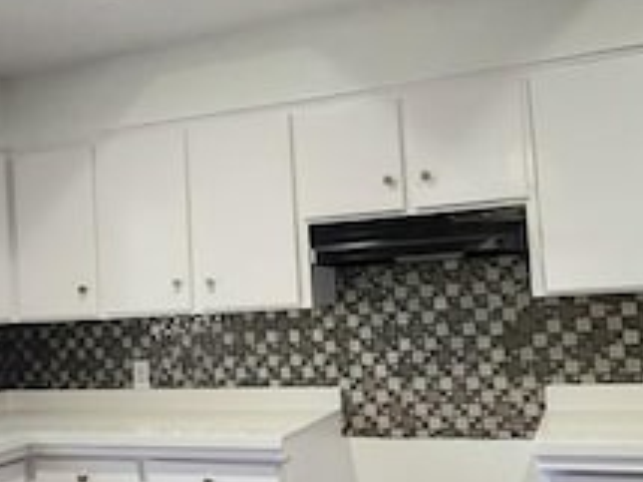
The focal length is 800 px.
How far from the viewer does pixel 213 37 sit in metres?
3.00

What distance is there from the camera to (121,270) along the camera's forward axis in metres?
3.09

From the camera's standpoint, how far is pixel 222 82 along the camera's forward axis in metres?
2.97

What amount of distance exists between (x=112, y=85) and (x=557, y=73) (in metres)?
1.66

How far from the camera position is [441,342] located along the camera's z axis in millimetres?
2974

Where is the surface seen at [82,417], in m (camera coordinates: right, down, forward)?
(-1.03, 0.76, 3.32)

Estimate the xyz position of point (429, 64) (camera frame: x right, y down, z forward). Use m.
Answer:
(0.34, -0.58, 2.74)

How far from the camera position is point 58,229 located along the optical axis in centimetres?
320

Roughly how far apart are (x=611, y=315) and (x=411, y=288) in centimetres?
69

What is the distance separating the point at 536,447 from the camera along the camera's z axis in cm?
225

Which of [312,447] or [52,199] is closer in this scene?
[312,447]

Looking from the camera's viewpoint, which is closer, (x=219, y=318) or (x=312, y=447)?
(x=312, y=447)

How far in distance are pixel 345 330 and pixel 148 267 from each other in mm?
798

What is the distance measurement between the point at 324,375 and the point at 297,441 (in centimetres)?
54

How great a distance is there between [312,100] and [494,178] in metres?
0.70

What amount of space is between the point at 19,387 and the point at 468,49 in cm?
243

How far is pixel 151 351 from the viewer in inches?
132

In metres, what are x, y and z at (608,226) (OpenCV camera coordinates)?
(0.86, -0.04, 2.52)

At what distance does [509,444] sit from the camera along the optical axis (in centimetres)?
288

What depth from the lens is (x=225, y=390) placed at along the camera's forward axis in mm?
3210
